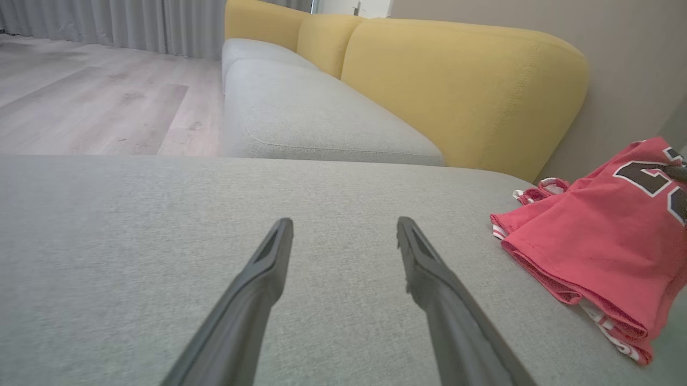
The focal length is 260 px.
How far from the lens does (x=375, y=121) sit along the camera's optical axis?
2.367ft

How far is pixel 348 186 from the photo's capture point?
335 mm

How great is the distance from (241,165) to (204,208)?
0.119 m

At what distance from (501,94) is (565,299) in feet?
1.839

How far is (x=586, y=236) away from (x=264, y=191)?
0.342 m

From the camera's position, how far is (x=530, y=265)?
267 millimetres

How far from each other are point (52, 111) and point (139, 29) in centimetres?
218.4

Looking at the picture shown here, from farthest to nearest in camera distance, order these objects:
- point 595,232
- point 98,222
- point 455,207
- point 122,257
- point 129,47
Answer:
point 129,47 > point 455,207 > point 595,232 > point 98,222 > point 122,257

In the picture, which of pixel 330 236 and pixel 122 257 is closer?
pixel 122 257

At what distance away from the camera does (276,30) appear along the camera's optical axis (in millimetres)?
2301

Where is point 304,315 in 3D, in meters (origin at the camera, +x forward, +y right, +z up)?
(0.173, -0.026, -0.074)

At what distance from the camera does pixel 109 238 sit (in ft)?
0.621

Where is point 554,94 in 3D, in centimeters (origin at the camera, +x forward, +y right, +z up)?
(62.5, 52.0, 27.3)

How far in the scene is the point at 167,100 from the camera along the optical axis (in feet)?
5.067

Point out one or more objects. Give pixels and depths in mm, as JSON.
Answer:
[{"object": "garment", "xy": [601, 242], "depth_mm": 257}, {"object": "yellow backrest", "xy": [461, 85], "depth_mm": 730}]

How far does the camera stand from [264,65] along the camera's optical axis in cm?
113.8

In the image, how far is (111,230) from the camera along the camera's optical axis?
0.196 metres

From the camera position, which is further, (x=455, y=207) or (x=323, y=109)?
(x=323, y=109)
